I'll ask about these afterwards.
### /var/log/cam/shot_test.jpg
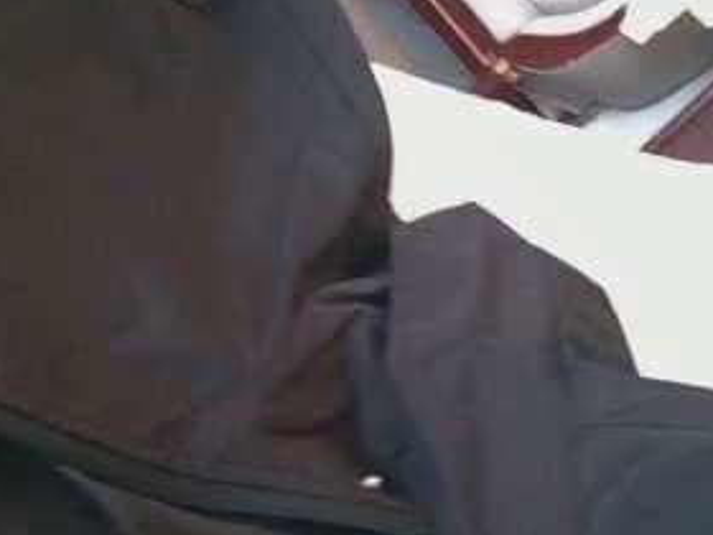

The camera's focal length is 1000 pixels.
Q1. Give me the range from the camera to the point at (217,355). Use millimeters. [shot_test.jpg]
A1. 282 mm

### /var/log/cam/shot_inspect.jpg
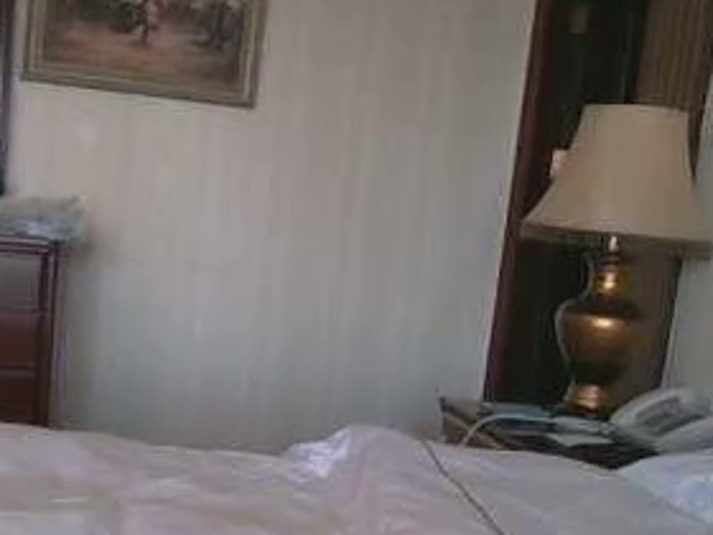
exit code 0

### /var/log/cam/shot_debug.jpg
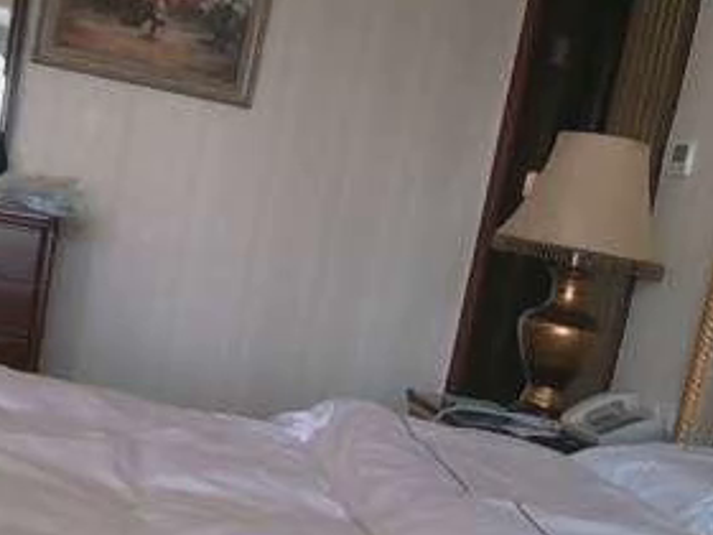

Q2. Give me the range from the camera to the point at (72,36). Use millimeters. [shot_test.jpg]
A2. 299 mm

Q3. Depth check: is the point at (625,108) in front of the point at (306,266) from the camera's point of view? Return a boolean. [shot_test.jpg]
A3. false

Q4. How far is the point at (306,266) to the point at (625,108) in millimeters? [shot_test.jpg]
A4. 3393 mm

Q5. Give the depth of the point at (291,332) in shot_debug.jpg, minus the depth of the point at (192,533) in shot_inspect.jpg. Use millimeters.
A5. 2773 mm

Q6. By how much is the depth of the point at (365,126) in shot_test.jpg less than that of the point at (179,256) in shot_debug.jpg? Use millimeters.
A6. 3407 mm

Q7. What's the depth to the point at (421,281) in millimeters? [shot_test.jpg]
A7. 343 mm

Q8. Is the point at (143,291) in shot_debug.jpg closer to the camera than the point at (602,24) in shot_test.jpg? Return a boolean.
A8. false

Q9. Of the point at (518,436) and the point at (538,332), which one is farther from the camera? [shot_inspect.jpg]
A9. the point at (538,332)

